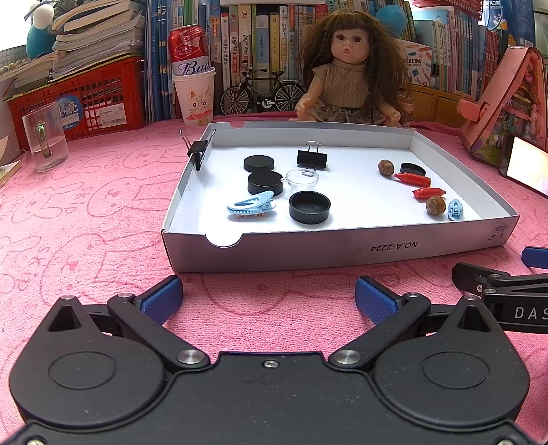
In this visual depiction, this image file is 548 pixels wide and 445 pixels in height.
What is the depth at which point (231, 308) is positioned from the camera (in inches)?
5.84

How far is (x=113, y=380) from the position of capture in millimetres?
45

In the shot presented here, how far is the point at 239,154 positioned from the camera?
0.319 m

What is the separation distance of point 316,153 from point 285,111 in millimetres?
242

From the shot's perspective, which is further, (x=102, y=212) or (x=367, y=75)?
(x=367, y=75)

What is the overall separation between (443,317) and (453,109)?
1.983 feet

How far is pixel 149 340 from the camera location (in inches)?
2.56

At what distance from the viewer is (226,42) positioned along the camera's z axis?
0.424 meters

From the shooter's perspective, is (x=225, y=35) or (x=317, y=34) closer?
(x=317, y=34)

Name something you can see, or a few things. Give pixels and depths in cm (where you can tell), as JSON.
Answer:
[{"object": "model bicycle", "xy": [261, 94], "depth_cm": 48.1}, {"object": "blue hair clip", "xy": [252, 204], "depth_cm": 21.0}, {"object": "shallow white cardboard tray", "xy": [329, 248], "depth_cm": 16.0}, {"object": "glass mug", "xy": [46, 136]}, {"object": "black binder clip", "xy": [311, 157], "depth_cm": 28.4}, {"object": "can", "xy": [189, 47], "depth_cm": 34.1}]

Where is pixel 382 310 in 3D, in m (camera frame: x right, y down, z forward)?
(0.049, 0.040, 0.109)

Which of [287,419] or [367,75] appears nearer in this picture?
[287,419]

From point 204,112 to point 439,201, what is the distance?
390 millimetres

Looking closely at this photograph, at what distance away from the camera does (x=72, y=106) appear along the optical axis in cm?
39.9

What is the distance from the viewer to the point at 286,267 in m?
0.167

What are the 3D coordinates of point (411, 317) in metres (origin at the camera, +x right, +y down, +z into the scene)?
(0.046, 0.032, 0.078)

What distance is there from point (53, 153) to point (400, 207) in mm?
492

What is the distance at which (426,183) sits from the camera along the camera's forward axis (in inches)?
10.54
